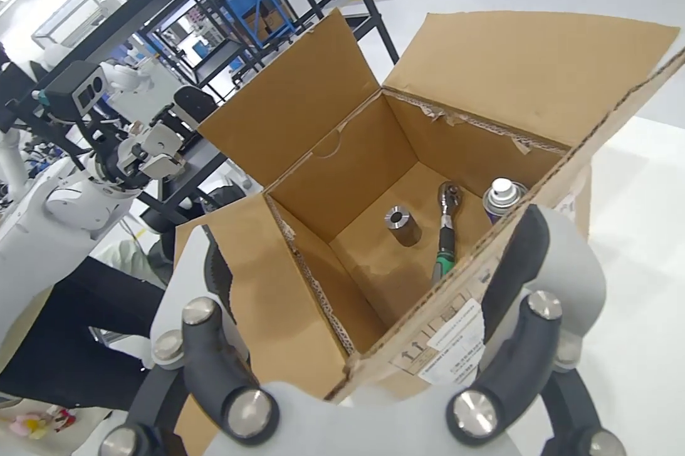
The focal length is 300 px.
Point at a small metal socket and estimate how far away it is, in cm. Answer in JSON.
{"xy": [401, 222], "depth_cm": 40.0}
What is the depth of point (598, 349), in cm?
28.0
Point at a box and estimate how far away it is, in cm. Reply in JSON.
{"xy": [337, 307], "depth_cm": 27.5}
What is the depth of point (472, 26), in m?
0.349
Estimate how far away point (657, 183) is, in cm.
33.4
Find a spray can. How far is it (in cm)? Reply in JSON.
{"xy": [504, 193], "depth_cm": 28.8}
